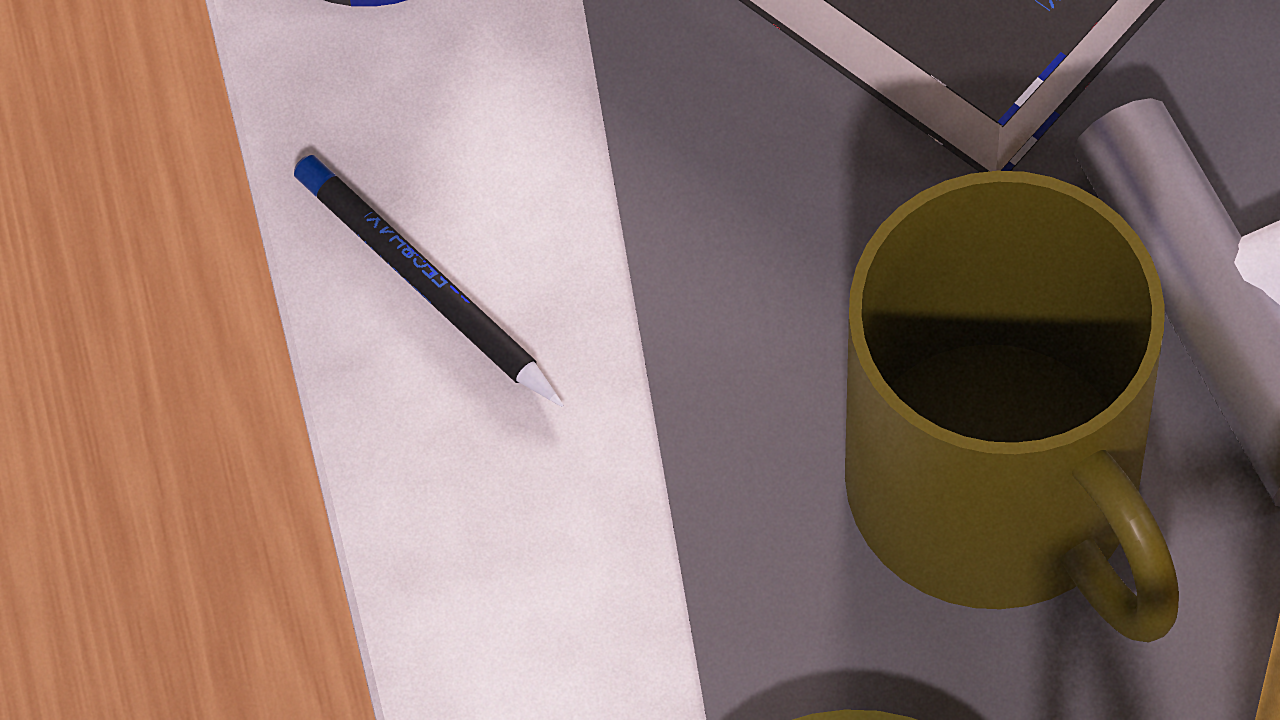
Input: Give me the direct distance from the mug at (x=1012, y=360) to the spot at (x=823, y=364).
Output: roughly 0.05 m
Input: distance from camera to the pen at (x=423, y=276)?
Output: roughly 1.30 m
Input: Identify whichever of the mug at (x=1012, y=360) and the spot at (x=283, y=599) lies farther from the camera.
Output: the spot at (x=283, y=599)
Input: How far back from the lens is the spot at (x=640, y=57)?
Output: roughly 1.33 m
